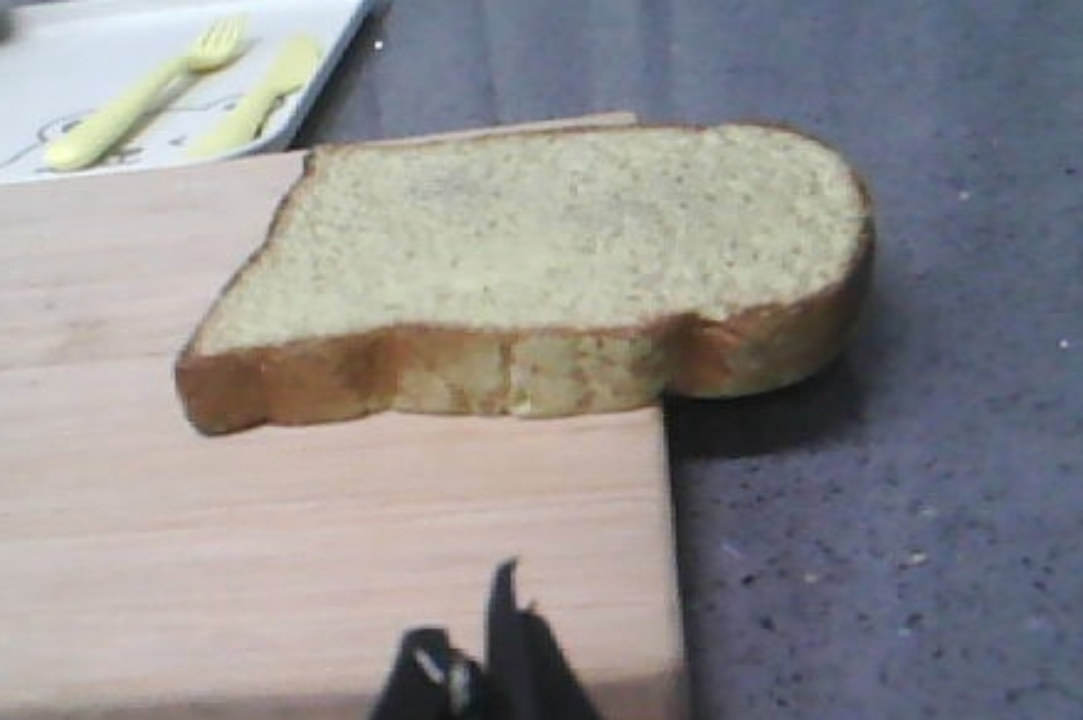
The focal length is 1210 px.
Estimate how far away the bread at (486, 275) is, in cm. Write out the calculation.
True size ≈ 13.9 cm
Opposite edges: (226, 289), (871, 256)
Size in the image = √((871 - 226)² + (289 - 256)²) = 646 px
Depth = focal length × true size / size in the image = 1210 × 13.9 / 646 = 26.0 cm
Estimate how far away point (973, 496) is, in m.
0.228
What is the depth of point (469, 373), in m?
0.246
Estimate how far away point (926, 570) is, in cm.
21.3
